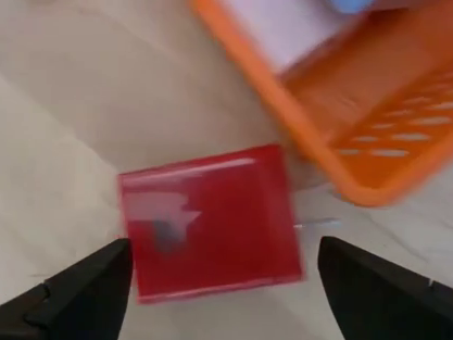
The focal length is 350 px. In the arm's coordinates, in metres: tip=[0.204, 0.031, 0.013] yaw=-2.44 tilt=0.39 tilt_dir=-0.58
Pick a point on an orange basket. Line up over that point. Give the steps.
Orange basket: at (385, 104)
Spot straight below the gripper: (230, 254)
Error right in the image ≈ 0.057 m
Error up in the image ≈ 0.052 m
Image right, in the arm's axes = (cos(yaw), sin(yaw)) = (cos(-2.44), sin(-2.44)) = (-0.764, -0.645)
Image up, in the arm's axes = (-sin(yaw), cos(yaw)) = (0.645, -0.764)
Move = error right × image right + error up × image up = 0.057 × (-0.764, -0.645) + 0.052 × (0.645, -0.764) = (-0.010, -0.076) m
Target = tip + move = (0.204, 0.031) + (-0.010, -0.076) = (0.194, -0.045) m
Distance to move = √((-0.010)² + (-0.076)²) = 0.077 m
Lined up already (within 0.02 m)? 0.077 ≥ 0.02, so no
